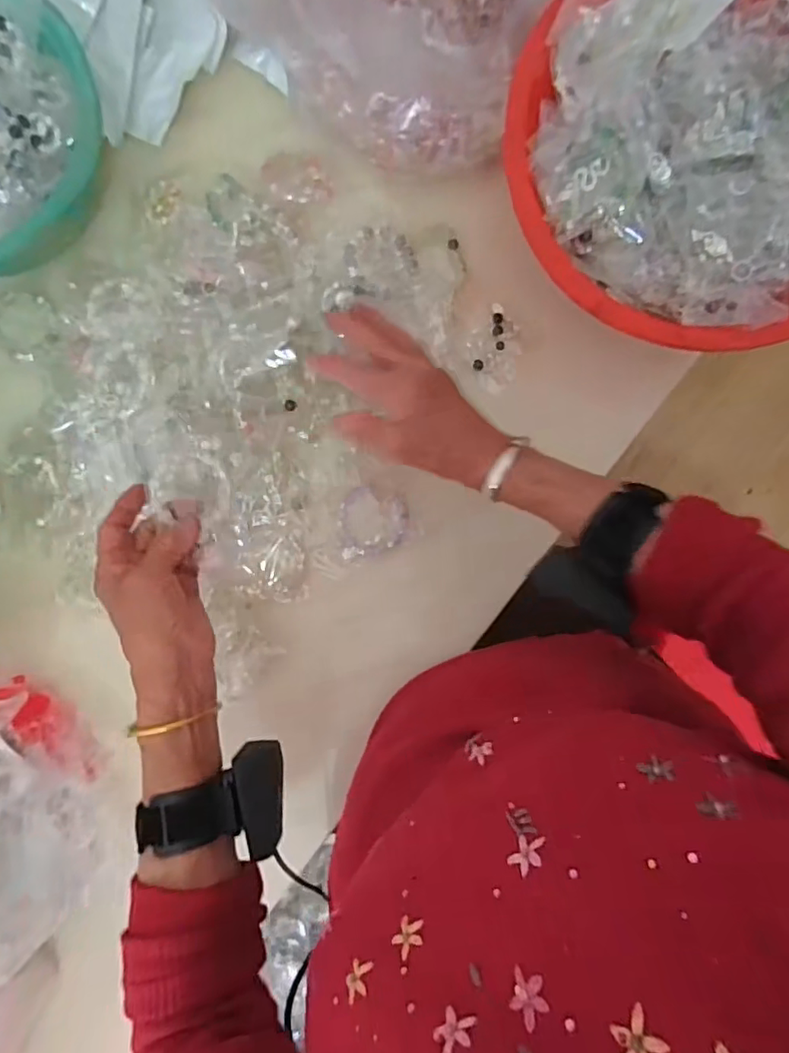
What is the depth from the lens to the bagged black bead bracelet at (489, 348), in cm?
49.4
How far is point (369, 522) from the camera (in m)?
0.485
